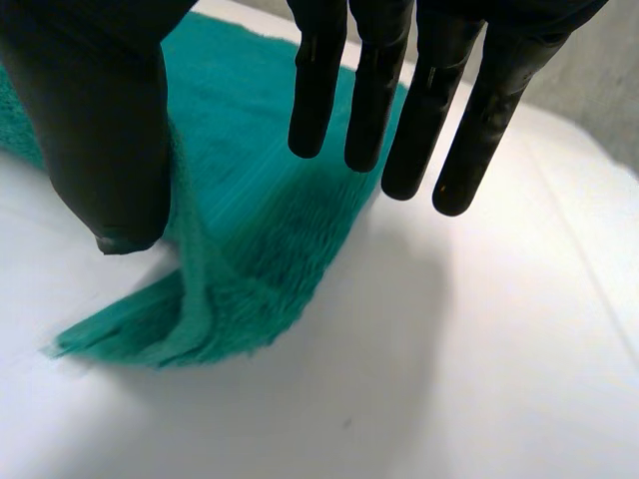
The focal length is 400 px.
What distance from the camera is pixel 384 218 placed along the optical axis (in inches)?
8.35

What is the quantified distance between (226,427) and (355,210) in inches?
4.94

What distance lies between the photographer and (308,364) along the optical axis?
13.1 centimetres

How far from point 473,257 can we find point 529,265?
0.036 metres

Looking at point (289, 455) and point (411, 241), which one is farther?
point (411, 241)

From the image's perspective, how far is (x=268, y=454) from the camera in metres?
0.107

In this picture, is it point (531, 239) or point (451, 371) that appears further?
point (531, 239)

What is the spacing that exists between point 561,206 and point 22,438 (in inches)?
12.98

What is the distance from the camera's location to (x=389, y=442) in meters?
0.118

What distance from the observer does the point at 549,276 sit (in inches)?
8.28

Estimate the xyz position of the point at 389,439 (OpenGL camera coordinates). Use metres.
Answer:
(0.022, -0.062, -0.119)

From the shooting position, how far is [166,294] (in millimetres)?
136

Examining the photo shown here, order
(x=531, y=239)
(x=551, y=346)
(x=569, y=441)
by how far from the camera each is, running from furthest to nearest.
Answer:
(x=531, y=239) > (x=551, y=346) > (x=569, y=441)

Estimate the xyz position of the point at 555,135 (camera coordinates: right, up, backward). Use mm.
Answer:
(287, 121, -467)

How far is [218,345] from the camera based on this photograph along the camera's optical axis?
0.127 metres

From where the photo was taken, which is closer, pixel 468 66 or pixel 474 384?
pixel 474 384

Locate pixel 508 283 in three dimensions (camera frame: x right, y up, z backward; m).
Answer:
(0.096, -0.024, -0.195)

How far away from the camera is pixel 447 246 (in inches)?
8.14

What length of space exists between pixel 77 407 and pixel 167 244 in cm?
6.7

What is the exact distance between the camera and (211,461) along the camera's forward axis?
102mm

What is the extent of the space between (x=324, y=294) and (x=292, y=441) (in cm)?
5.9

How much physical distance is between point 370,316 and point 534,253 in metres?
0.127

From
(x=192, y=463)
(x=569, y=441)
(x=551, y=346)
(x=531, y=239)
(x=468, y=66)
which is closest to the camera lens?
(x=192, y=463)
